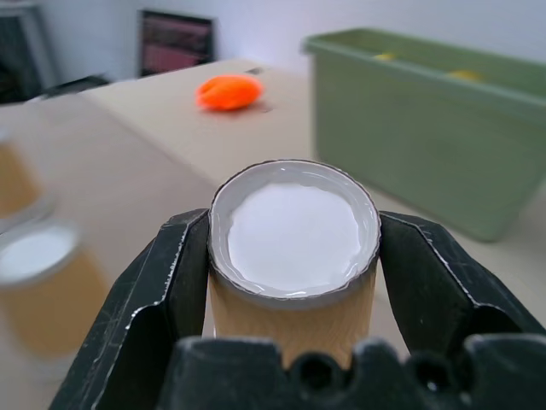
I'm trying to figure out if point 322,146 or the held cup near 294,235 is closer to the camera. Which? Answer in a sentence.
In the depth comparison of point 322,146 and the held cup near 294,235, the closer one is the held cup near 294,235.

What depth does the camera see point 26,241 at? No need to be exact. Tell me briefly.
Point 26,241 appears at a camera distance of 199 mm.

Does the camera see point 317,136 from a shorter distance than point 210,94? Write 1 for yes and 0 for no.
1

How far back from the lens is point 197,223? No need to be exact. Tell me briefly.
The distance from the camera to point 197,223 is 90 mm.

